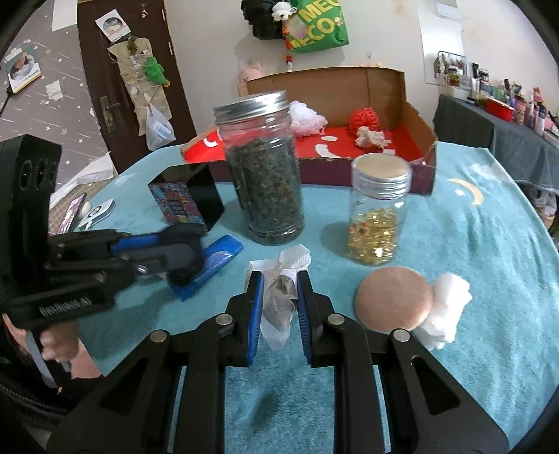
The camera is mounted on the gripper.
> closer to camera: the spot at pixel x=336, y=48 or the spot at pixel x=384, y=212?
The spot at pixel x=384, y=212
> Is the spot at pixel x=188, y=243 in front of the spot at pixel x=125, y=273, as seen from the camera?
No
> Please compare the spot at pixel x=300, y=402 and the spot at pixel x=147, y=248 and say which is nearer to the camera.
The spot at pixel x=300, y=402
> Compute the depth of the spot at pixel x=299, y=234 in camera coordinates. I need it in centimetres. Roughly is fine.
20 cm
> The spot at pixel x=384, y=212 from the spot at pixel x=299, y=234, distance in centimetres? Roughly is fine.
9 cm
